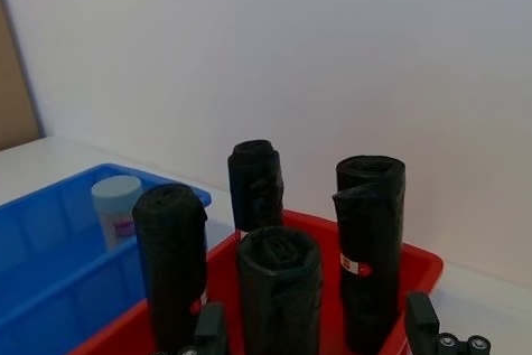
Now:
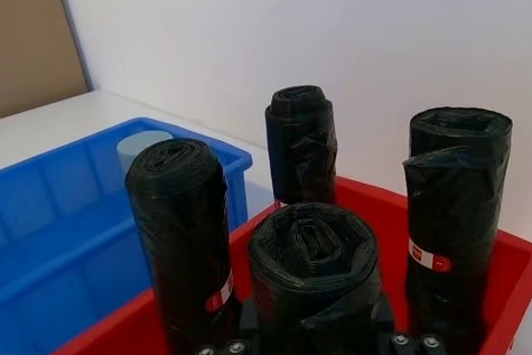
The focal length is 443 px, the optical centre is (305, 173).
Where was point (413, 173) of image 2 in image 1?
[340, 203]
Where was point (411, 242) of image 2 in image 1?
[342, 255]
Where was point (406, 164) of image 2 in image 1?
[334, 197]
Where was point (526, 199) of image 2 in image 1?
[433, 222]
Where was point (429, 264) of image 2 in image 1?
[355, 271]
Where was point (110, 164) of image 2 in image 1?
[79, 205]
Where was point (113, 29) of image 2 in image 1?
[70, 81]
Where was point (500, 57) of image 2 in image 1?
[405, 113]
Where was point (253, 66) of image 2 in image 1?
[207, 117]
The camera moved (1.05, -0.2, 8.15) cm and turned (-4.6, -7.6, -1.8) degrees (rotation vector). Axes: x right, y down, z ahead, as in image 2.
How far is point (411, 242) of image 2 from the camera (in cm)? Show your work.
Same point in image 1: (342, 255)
Lens distortion: small
Without the rotation = (342, 255) rotated by (4.6, 7.6, 1.8) degrees = (399, 222)
Disparity in y = 222 - 242 = -20 px
Pixels from centre = 222 - 173 = 49 px
Depth = (focal length * move down - pixels from centre * move ahead) / disparity = (443 * (-0.2) - 49 * 8.15) / (-20) = (-88.6 - 399.35) / (-20) = -487.95 / (-20) = 24.4 cm
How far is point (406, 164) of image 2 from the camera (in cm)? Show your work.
Same point in image 1: (334, 197)
Lens distortion: small
Without the rotation = (334, 197) rotated by (4.6, 7.6, 1.8) degrees = (394, 163)
Disparity in x = 394 - 406 = -12 px
Pixels from centre = 394 - 305 = 89 px
Depth = (focal length * move right - pixels from centre * move ahead) / disparity = (443 * 1.05 - 89 * 8.15) / (-12) = (465.15 - 725.35) / (-12) = -260.2 / (-12) = 21.7 cm
